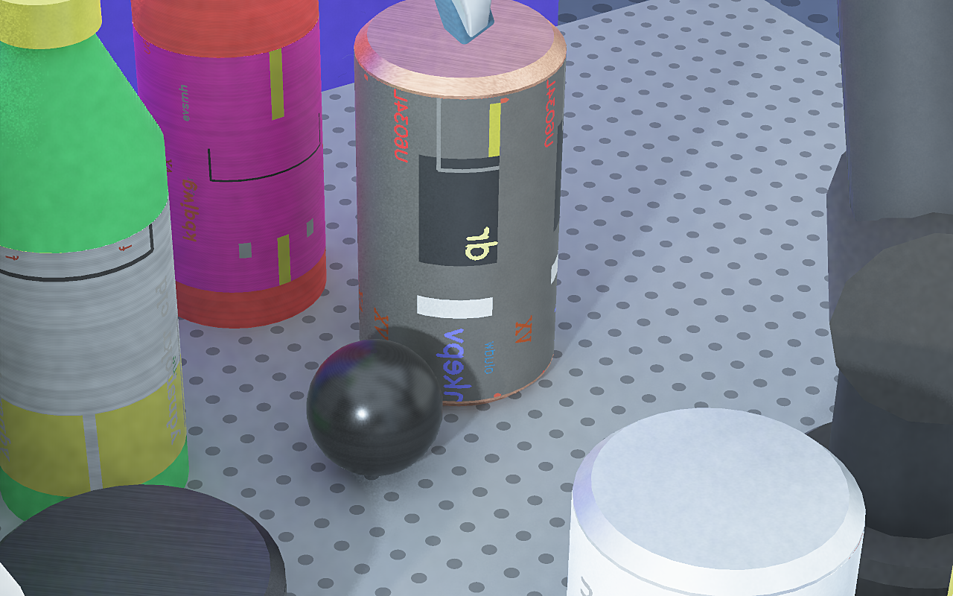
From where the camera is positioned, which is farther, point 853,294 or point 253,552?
point 253,552

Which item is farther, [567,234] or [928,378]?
[567,234]

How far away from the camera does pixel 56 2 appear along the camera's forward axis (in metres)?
0.577

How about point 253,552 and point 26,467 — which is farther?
point 26,467

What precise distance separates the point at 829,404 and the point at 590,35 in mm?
275

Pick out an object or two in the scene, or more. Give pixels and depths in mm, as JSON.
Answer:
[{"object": "ball", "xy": [374, 407], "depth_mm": 657}]

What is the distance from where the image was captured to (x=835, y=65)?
3.015ft

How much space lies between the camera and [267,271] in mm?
741

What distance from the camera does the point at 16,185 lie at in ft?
1.943

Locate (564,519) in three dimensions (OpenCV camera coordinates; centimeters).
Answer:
(2.7, 6.8, 66.7)

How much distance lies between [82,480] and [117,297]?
64mm

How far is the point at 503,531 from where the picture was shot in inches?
26.08

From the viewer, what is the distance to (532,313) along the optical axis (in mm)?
703

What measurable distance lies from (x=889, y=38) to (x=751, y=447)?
0.355ft

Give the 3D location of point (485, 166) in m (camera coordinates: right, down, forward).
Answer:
(0.003, -0.040, 0.661)

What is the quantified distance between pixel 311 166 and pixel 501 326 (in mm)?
92

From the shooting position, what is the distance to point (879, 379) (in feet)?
1.865

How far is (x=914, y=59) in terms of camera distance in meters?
0.528
